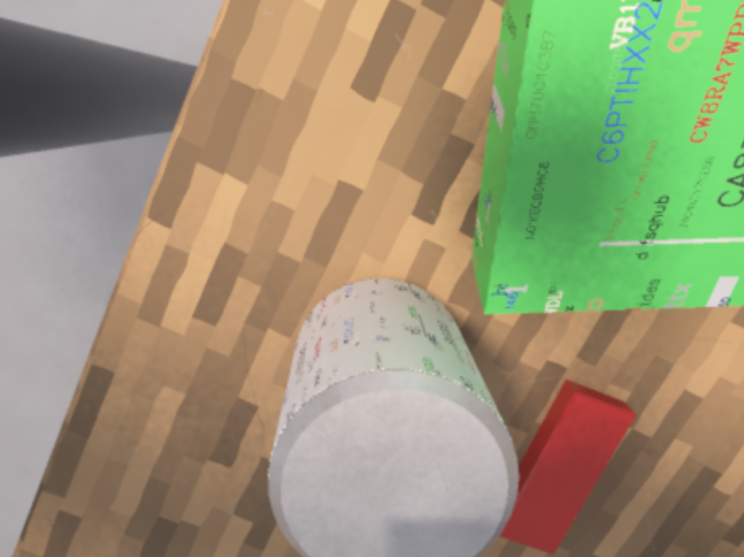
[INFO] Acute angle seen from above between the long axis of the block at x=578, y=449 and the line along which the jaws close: 67°
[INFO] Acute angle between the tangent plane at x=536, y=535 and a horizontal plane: 0°
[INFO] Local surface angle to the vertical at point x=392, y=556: 90°
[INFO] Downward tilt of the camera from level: 75°
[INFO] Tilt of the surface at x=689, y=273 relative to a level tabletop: 26°
